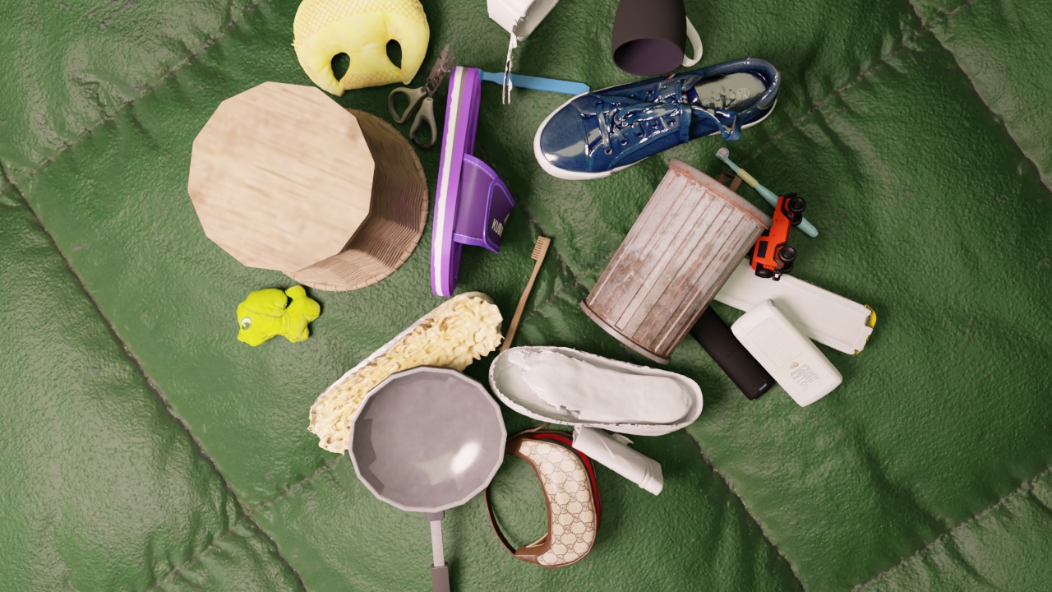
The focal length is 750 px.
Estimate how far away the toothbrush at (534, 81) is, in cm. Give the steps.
Edges: (479, 75), (589, 90)
Actual size across the line of sight ≈ 13.5 cm
Size in pixels = √((589 − 479)² + (90 − 75)²) = 111 px
Depth = focal length × actual size ÷ size in pixels = 750 × 13.5 ÷ 111 = 91.2 cm
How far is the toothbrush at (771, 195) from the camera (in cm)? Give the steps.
Edges: (718, 150), (816, 236)
Actual size across the line of sight ≈ 15.6 cm
Size in pixels = √((816 − 718)² + (236 − 150)²) = 130 px
Depth = focal length × actual size ÷ size in pixels = 750 × 15.6 ÷ 130 = 90.0 cm
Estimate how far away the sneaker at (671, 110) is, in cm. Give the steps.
Edges: (533, 149), (781, 80)
Actual size across the line of sight ≈ 29.2 cm
Size in pixels = √((781 − 533)² + (149 − 80)²) = 257 px
Depth = focal length × actual size ÷ size in pixels = 750 × 29.2 ÷ 257 = 85.2 cm
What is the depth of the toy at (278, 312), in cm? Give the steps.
Edges: (236, 318), (321, 309)
Actual size across the line of sight ≈ 10.4 cm
Size in pixels = √((321 − 236)² + (318 − 309)²) = 85 px
Depth = focal length × actual size ÷ size in pixels = 750 × 10.4 ÷ 85 = 91.8 cm
